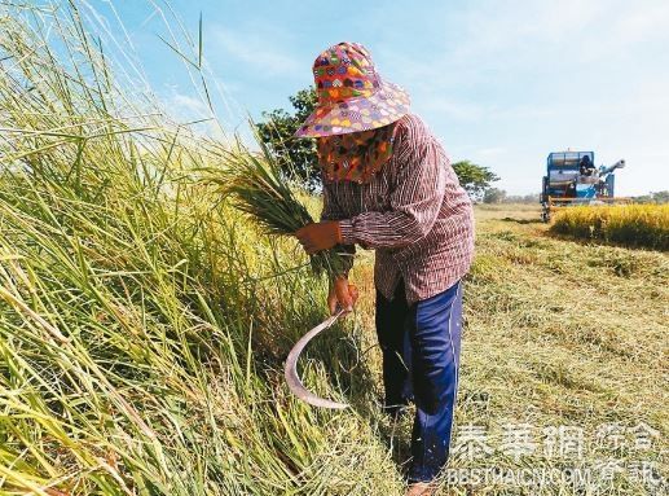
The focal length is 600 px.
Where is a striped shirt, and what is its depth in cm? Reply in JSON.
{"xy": [408, 216], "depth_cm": 175.8}
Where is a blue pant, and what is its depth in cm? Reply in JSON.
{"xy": [423, 368], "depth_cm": 193.4}
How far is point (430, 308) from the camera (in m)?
1.927
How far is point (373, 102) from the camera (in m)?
1.727
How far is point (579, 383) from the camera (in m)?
2.626
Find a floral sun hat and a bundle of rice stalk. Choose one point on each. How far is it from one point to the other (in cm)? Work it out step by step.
Floral sun hat: at (351, 93), depth ≈ 175.2 cm
Bundle of rice stalk: at (271, 201), depth ≈ 198.6 cm
Offset across the image ≈ 39.0 cm
Depth offset = 198.6 - 175.2 = 23.4 cm
Straight-line distance = √(offset across the image² + depth offset²) = √(39.0² + 23.4²) = 45.5 cm
